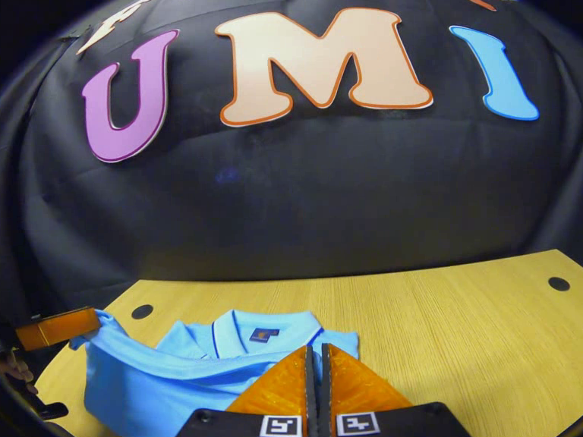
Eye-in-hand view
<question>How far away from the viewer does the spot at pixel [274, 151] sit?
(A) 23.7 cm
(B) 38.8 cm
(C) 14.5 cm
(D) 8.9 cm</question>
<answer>B</answer>
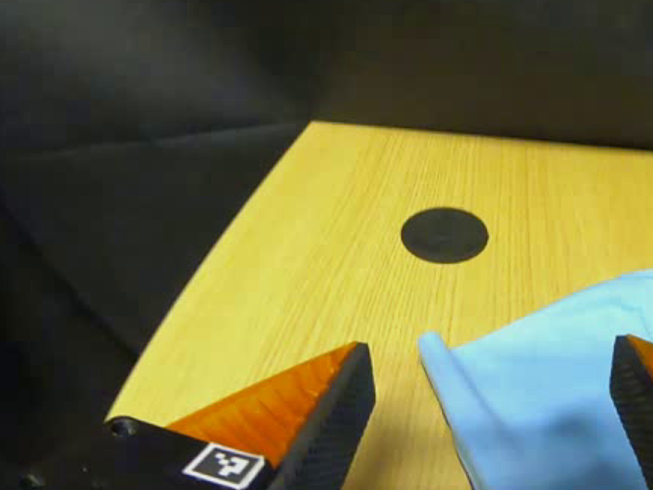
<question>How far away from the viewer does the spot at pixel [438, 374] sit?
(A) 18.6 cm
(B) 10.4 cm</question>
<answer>A</answer>
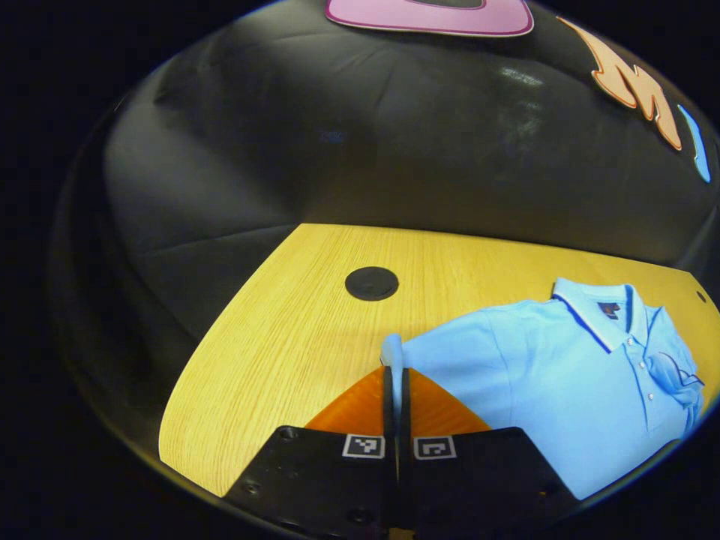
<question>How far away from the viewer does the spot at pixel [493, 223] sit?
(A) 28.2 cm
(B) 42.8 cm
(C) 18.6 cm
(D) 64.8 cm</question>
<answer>A</answer>
